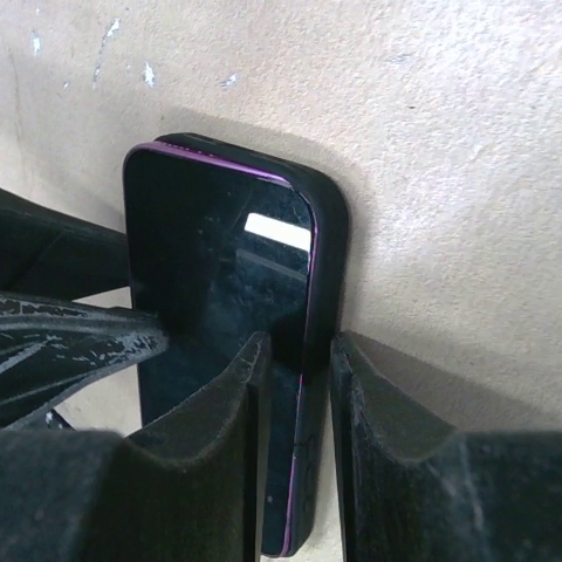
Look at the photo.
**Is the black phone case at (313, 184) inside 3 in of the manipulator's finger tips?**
Yes

